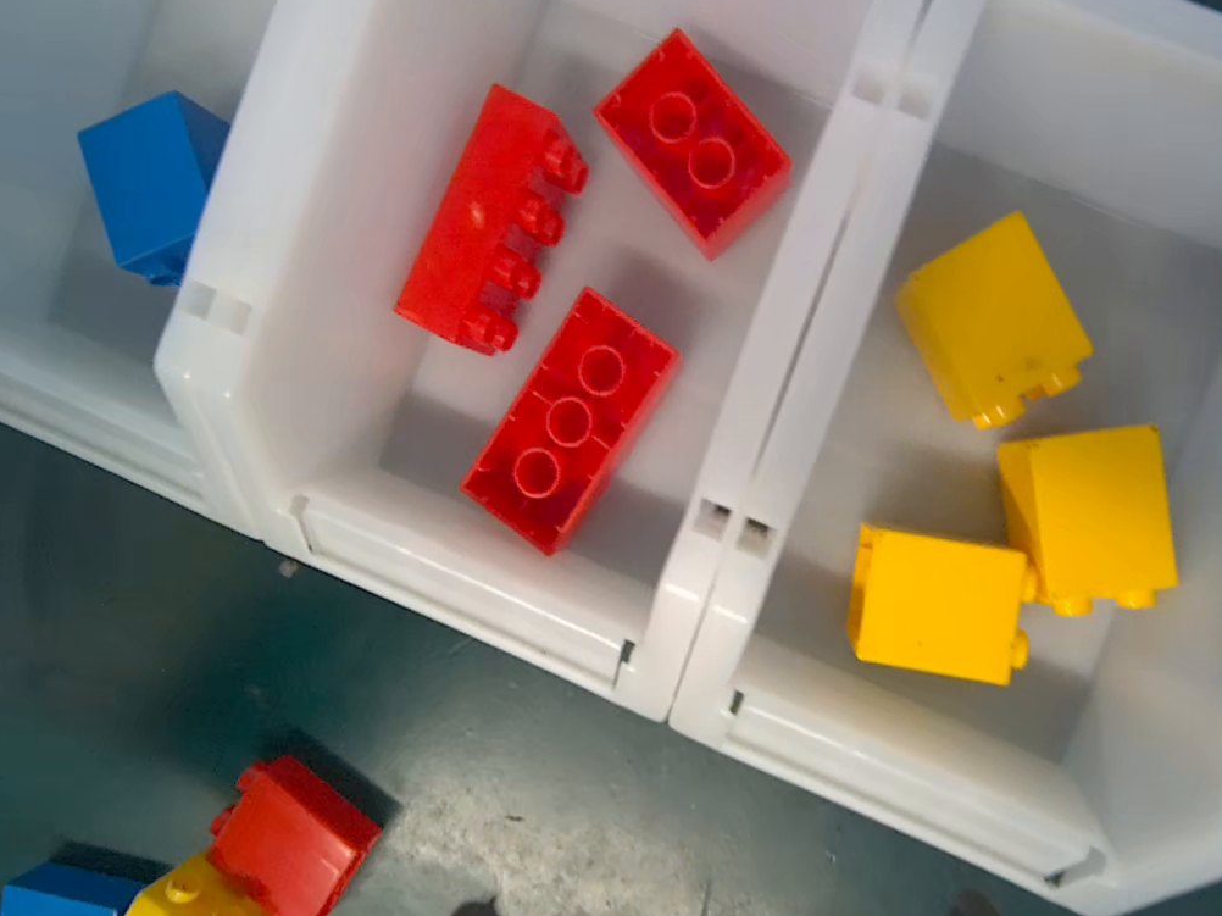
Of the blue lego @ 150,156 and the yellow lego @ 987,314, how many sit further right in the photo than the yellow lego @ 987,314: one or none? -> None
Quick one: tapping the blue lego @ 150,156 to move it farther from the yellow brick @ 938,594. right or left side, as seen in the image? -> Right
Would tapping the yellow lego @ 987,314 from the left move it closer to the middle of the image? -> No
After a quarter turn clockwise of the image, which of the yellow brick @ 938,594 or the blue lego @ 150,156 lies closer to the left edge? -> The yellow brick
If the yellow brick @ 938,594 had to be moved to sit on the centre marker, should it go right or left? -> Left
